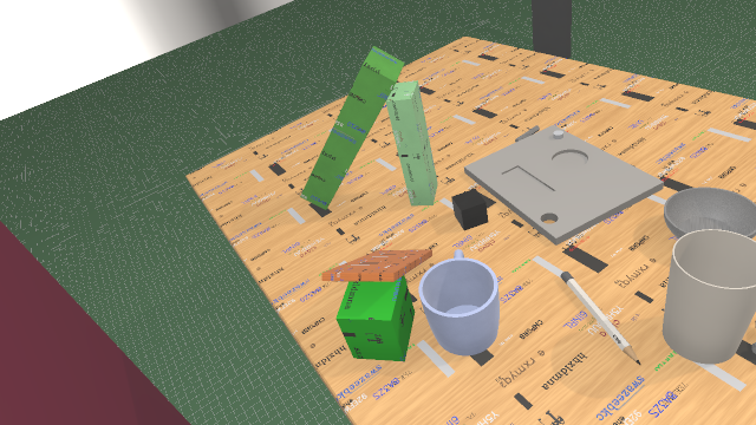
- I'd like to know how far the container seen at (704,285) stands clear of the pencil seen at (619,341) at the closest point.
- about 32 mm
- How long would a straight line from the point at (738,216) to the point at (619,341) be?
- about 222 mm
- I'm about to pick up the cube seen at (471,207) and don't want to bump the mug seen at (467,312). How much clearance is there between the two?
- about 86 mm
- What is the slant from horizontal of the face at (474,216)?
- about 90°
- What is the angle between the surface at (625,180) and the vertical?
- about 90°
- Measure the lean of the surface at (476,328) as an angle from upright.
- about 2°
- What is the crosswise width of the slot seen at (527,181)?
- about 30 mm
